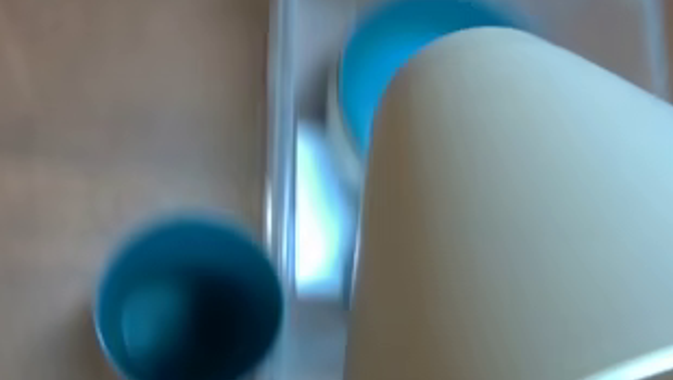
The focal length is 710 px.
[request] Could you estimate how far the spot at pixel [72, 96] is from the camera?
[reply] 50.3 centimeters
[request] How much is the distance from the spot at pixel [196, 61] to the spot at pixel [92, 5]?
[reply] 8.5 centimeters
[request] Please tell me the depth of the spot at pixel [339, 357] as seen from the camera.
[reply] 51.1 centimeters
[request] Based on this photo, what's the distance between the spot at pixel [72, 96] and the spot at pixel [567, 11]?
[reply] 38.8 centimeters
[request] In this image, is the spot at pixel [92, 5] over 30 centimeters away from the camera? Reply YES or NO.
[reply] YES
